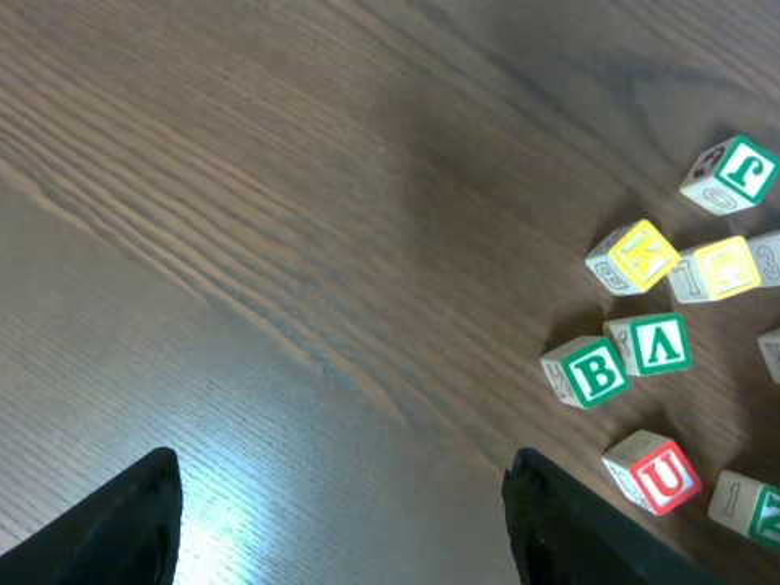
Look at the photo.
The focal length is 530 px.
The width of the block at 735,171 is 1.6in.
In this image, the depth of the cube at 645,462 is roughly 11.0in.
